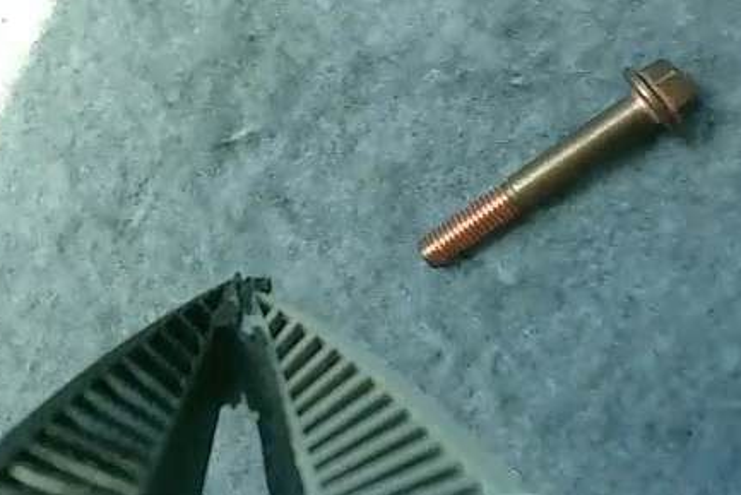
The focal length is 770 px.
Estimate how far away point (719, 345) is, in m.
0.19
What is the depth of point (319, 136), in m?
0.22
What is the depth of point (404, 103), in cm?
21.3
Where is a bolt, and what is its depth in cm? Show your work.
Location: (560, 163)
Opposite edges: (422, 238), (690, 76)
Span in pixels = √((690 − 422)² + (238 − 76)²) = 313 px
True span ≈ 7.5 cm
Depth = focal length × true span ÷ span in pixels = 770 × 7.5 ÷ 313 = 18.5 cm
